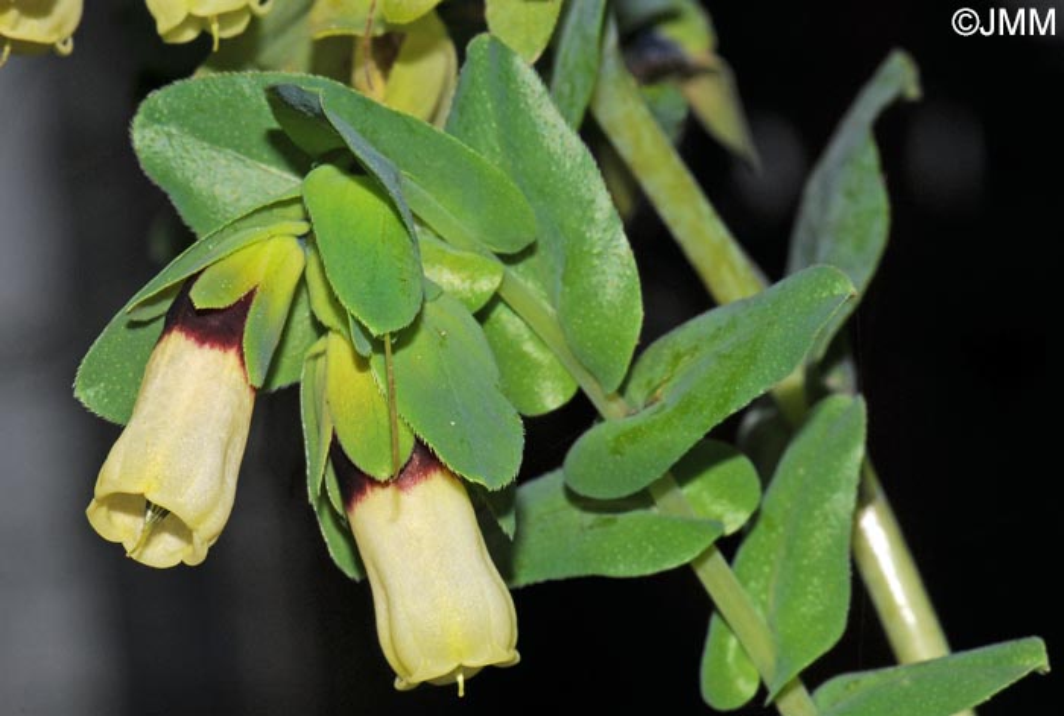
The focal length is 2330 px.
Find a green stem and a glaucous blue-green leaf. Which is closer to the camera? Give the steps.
Green stem: at (742, 283), depth ~ 21.1 cm
Glaucous blue-green leaf: at (557, 202), depth ~ 17.9 cm
Compare the depths: 17.9 < 21.1
Closer to the camera: glaucous blue-green leaf
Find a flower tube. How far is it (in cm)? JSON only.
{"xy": [181, 441], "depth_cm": 16.7}
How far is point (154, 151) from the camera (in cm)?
18.1
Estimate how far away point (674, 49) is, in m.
0.252
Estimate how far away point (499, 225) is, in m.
0.179
